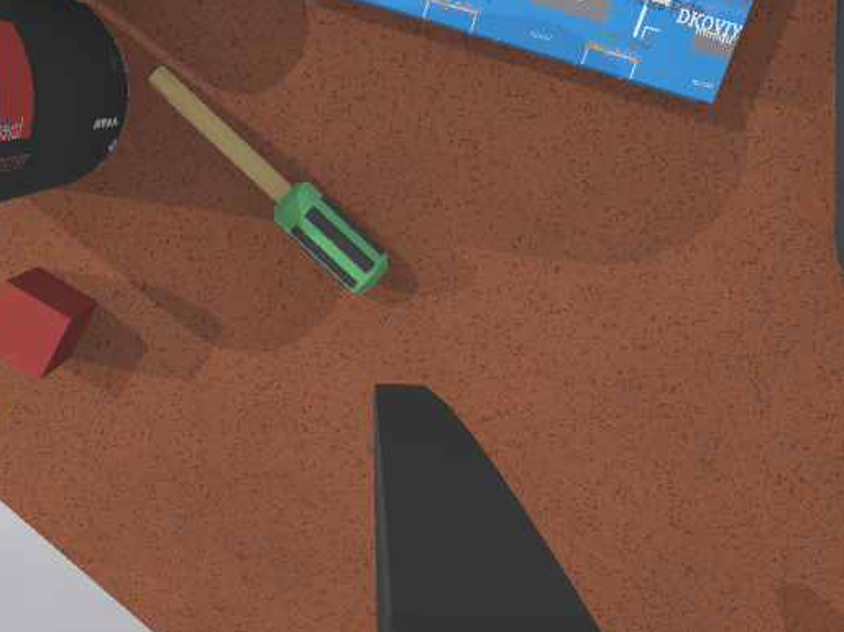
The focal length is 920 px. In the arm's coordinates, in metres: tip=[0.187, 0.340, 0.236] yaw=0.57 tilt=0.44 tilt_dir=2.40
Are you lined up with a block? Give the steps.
Block: at (36, 322)
Going straight down, the gripper lands at: (353, 193)
Offset right in the picture ≈ -0.113 m
Offset up in the picture ≈ -0.047 m
Picture right, in the arm's axes = (cos(yaw), sin(yaw)) = (cos(0.57), sin(0.57)) = (0.842, 0.540)
Picture up, in the arm's axes = (-sin(yaw), cos(yaw)) = (-0.540, 0.842)
Move = offset right × picture right + offset up × picture up = -0.113 × (0.842, 0.540) + (-0.047) × (-0.540, 0.842) = (-0.070, -0.101) m
Target = tip + move = (0.187, 0.340) + (-0.070, -0.101) = (0.117, 0.239) m
Distance to move = √((-0.070)² + (-0.101)²) = 0.123 m
Lined up (within 0.02 m)? 0.123 ≥ 0.02, so no
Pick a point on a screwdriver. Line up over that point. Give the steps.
Screwdriver: at (296, 202)
Going straight down, the gripper lands at: (353, 193)
Offset right in the picture ≈ -0.019 m
Offset up in the picture ≈ -0.002 m
Picture right, in the arm's axes = (cos(yaw), sin(yaw)) = (cos(0.57), sin(0.57)) = (0.842, 0.540)
Picture up, in the arm's axes = (-sin(yaw), cos(yaw)) = (-0.540, 0.842)
Move = offset right × picture right + offset up × picture up = -0.019 × (0.842, 0.540) + (-0.002) × (-0.540, 0.842) = (-0.015, -0.012) m
Target = tip + move = (0.187, 0.340) + (-0.015, -0.012) = (0.172, 0.328) m
Distance to move = √((-0.015)² + (-0.012)²) = 0.019 m
Lined up already (within 0.02 m)? 0.019 < 0.02, so yes
